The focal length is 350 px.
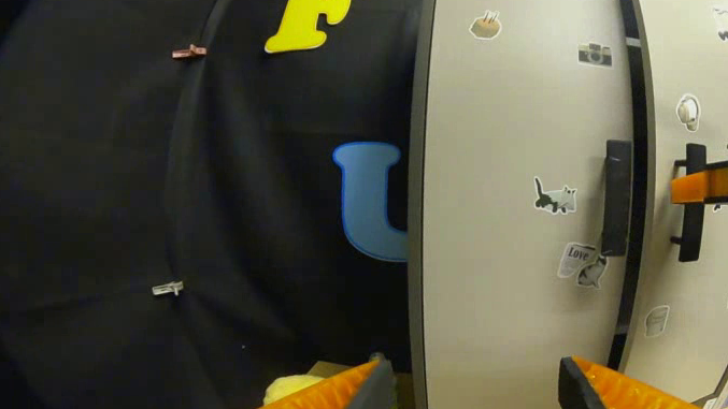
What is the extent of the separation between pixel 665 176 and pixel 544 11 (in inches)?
11.16

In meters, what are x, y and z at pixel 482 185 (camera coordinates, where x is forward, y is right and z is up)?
(0.370, 0.133, 0.025)

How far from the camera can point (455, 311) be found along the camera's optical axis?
398mm

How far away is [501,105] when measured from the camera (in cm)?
35.6

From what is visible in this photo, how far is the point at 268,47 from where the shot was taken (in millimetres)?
843

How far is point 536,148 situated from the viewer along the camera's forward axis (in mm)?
348

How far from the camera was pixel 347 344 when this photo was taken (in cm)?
86.2

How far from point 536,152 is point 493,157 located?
0.05 meters

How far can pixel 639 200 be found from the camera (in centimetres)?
31.0

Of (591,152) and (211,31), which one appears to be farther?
(211,31)

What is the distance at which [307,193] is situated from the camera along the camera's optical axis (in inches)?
33.13

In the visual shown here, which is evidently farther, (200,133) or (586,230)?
(200,133)

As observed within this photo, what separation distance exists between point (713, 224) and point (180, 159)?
43.42 inches

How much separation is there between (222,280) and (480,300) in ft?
2.49

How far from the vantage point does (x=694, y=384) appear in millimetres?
260

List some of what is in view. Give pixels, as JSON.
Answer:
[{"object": "black cloth wall", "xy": [109, 166]}]

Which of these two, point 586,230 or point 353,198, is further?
point 353,198

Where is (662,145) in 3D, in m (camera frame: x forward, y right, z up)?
(0.274, 0.330, 0.080)
